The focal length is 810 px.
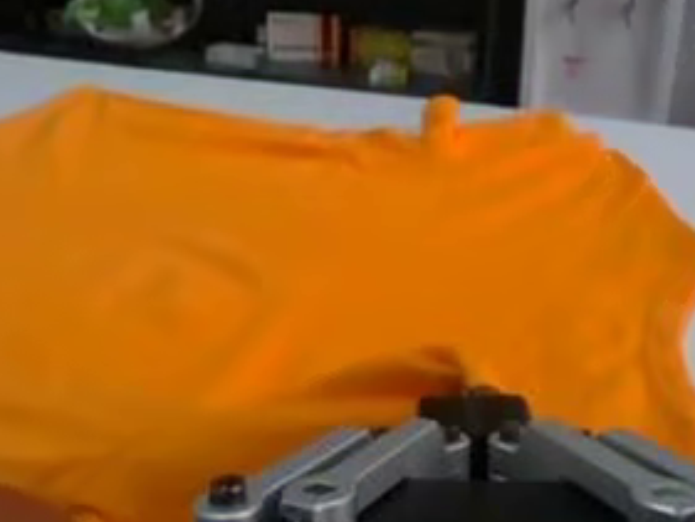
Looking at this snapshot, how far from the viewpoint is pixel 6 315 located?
0.431m

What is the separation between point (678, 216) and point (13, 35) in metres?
2.084

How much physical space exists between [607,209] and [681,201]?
5.9 centimetres

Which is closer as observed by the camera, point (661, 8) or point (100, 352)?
point (100, 352)

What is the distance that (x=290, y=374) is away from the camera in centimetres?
38.2

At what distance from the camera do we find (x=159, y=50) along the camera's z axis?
6.757 ft

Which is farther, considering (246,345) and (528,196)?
(528,196)

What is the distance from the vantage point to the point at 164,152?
2.038 ft

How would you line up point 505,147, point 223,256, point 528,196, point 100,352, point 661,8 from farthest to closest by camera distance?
point 661,8
point 505,147
point 528,196
point 223,256
point 100,352

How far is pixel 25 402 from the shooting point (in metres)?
0.368

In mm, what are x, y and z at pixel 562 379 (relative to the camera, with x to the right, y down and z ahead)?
(99, 54, 365)

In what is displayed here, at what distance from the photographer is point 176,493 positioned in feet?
0.981

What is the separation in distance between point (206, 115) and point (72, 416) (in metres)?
0.359

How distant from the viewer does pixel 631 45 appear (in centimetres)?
151.5

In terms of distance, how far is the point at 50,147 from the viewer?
24.67 inches

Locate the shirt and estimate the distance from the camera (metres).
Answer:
[199,288], 0.448 metres

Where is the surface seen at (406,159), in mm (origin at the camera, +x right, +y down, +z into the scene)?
(45, -74, 589)

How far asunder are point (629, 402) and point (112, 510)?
0.212 metres
